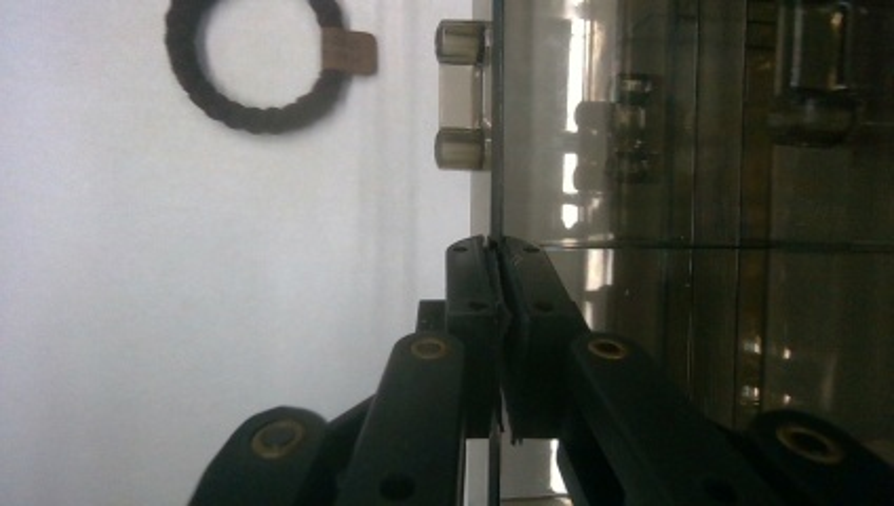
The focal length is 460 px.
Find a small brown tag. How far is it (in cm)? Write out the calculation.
Pixel: (348, 47)
Edge pixels: (323, 51), (376, 51)
Apparent span = 376 - 323 = 53 px
True span ≈ 1.7 cm
Distance from the camera = focal length · true span / apparent span = 460 · 1.7 / 53 = 14.8 cm
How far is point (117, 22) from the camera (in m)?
0.149
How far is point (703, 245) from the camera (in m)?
0.163
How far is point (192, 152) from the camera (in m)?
0.153
